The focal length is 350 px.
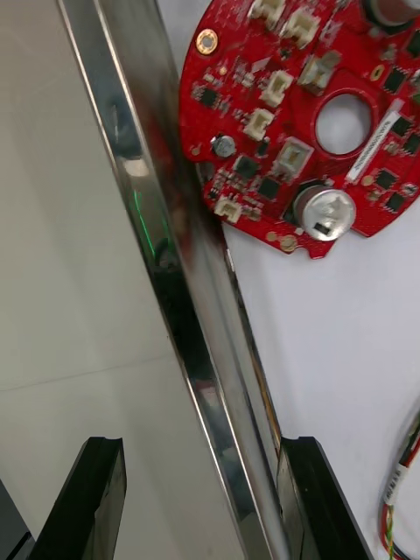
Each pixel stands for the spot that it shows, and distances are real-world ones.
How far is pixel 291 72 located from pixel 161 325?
0.341 feet

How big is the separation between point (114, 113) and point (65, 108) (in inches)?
1.70

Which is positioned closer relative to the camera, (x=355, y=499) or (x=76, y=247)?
(x=76, y=247)

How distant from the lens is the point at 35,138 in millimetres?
131

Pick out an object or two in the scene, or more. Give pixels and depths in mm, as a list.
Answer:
- board (232, 122): 111 mm
- tray (148, 201): 102 mm
- table (319, 350): 143 mm

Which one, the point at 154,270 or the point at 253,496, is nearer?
the point at 154,270

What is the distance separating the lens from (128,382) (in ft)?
0.53

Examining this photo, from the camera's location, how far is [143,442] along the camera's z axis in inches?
6.67

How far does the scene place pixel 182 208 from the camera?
0.11 meters

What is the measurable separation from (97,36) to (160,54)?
25 mm

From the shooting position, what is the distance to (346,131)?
117 mm

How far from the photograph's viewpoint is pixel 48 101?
0.13m

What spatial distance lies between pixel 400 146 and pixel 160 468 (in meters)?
0.17

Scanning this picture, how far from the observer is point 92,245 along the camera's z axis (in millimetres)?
141

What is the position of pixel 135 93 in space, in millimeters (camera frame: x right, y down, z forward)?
(-19, -53, 97)

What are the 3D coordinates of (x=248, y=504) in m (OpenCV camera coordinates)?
(0.018, 0.087, 0.132)

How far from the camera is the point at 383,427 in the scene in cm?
15.0

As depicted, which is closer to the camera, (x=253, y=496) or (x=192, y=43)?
(x=192, y=43)
